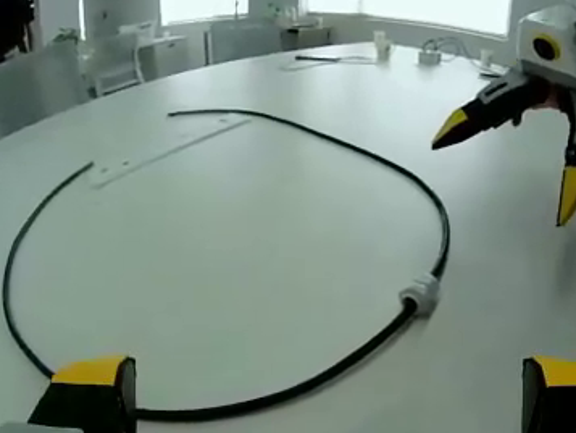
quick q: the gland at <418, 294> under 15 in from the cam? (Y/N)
Y

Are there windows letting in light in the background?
Yes, bright windows can be seen at the back of the room.

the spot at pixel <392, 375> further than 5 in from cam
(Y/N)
Y

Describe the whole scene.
A black cable lies in a wide open loop on a pale tabletop, with a light grey fitting threaded onto it. Yellow-tipped black gripper fingers show at the bottom edge, and another similar gripper reaches in from the right. Behind the table is a bright room with furniture and windows.

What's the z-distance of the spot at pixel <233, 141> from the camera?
About 19.9 in from the camera.

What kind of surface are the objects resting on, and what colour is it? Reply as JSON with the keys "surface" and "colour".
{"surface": "table", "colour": "white"}

